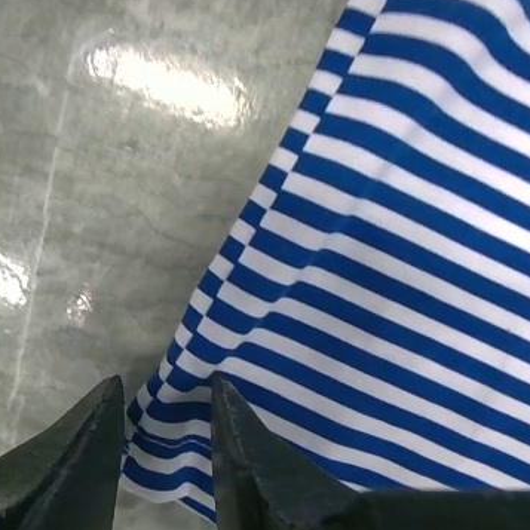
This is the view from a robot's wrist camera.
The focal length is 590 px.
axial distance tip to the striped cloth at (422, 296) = 1.8 cm.
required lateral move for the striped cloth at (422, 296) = Right.
